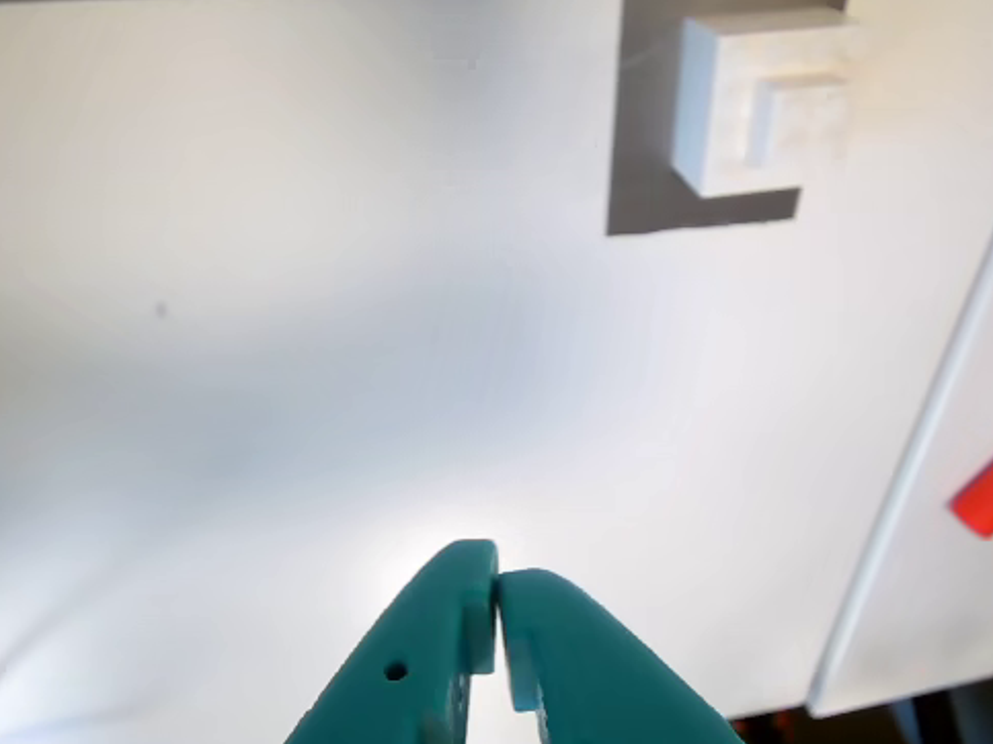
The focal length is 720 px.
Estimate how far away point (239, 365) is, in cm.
16.6
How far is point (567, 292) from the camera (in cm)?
17.3
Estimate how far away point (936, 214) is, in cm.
18.3
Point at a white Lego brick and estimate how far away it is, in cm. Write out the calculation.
Pixel: (762, 80)
Edge pixels: (678, 102), (846, 102)
Apparent size = 846 - 678 = 168 px
Physical size ≈ 3.3 cm
Distance from the camera = focal length * physical size / apparent size = 720 * 3.3 / 168 = 14.1 cm
